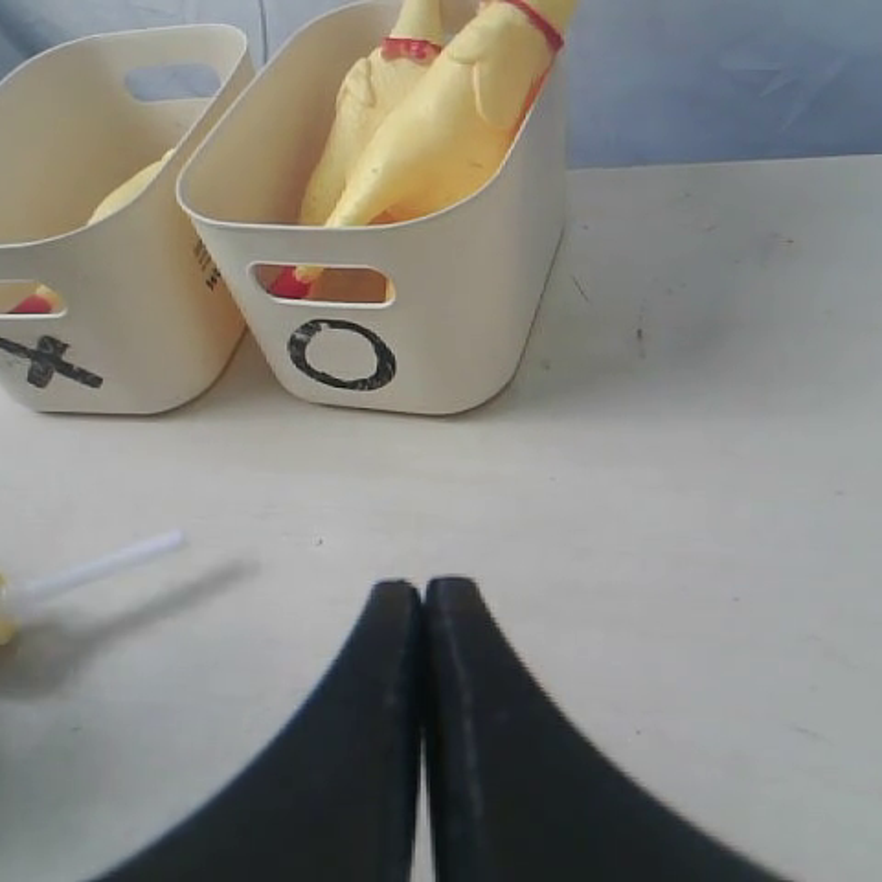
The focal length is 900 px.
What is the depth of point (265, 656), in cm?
43.8
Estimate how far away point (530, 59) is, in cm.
46.2
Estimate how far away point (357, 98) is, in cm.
55.5
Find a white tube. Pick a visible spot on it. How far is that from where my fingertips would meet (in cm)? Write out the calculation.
Where the fingertips would meet: pixel (421, 642), depth ≈ 12.0 cm
White tube: pixel (24, 598), depth ≈ 48.1 cm
Forward = object depth − fingertip depth = 48.1 − 12.0 = 36.1 cm
Right of the fingertips ≈ -21.1 cm
Down from the fingertips ≈ 7.2 cm
Total distance = √(forward² + right² + down²) = √(36.1² + (-21.1)² + 7.2²) = 42.4 cm
